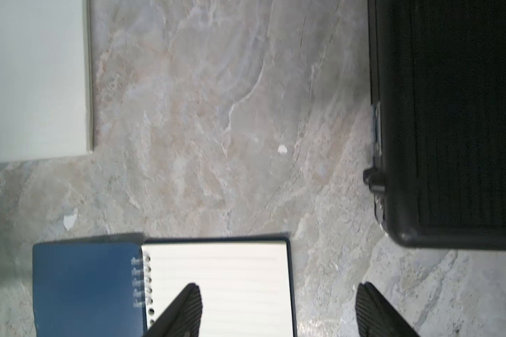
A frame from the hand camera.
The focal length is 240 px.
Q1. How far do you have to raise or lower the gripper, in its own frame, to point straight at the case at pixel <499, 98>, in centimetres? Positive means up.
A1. 5.7

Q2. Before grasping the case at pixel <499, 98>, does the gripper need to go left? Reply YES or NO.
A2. NO

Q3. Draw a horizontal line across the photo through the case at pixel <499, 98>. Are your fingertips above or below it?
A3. below

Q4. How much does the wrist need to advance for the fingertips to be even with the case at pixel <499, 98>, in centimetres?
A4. 7.4

